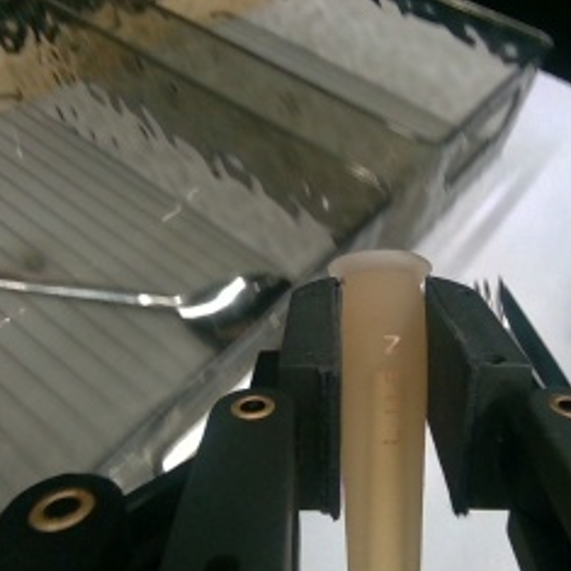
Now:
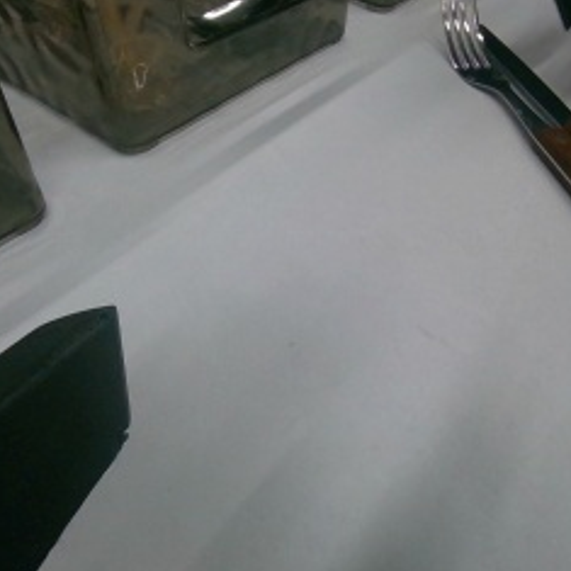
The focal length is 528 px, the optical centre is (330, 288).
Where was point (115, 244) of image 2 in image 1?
out of view
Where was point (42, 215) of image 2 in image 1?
out of view
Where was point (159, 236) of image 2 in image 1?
out of view
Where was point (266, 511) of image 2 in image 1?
out of view
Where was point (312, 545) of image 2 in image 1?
out of view
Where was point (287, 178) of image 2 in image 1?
out of view
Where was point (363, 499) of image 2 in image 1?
out of view
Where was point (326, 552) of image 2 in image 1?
out of view
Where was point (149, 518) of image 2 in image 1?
out of view
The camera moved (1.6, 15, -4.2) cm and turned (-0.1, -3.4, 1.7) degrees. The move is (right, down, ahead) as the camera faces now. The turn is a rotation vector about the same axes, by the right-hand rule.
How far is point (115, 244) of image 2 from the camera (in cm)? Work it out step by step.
Match in image 1: out of view, so can't triangulate
Depth: about 17.7 cm
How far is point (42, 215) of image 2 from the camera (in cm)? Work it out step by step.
Match in image 1: out of view, so can't triangulate
Depth: about 18.2 cm
